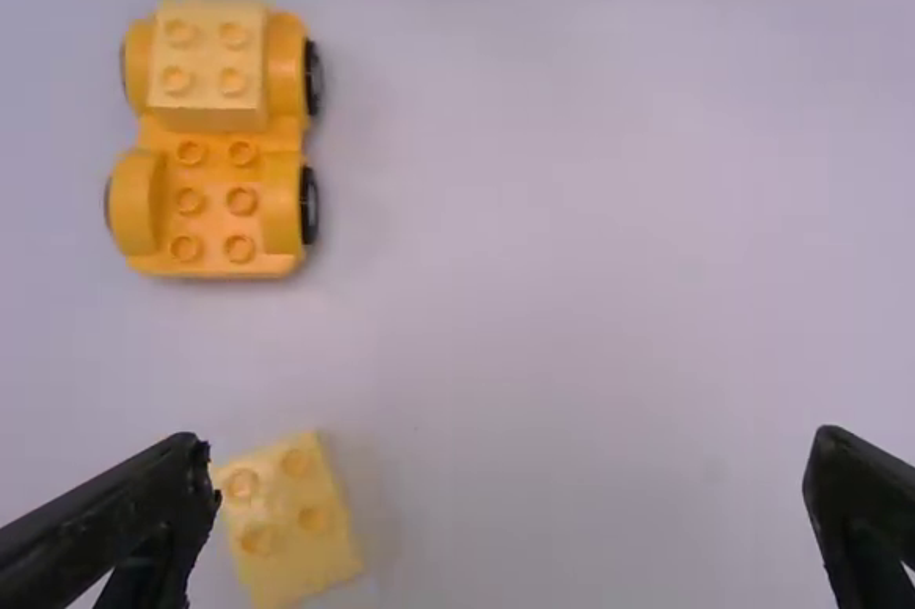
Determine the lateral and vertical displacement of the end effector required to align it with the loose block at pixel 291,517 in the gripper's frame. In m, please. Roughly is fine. 0.06 m to the left / 0.08 m down.
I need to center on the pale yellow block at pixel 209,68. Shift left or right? Left.
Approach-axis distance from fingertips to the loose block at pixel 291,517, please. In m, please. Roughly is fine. Approximately 0.06 m.
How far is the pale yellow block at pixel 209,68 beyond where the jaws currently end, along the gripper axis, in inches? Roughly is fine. Approximately 5 in.
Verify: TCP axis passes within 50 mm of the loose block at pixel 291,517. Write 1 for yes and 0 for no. 0
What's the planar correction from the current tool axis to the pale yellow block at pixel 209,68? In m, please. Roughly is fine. 0.09 m to the left / 0.04 m up.
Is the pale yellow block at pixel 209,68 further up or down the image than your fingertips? Up.
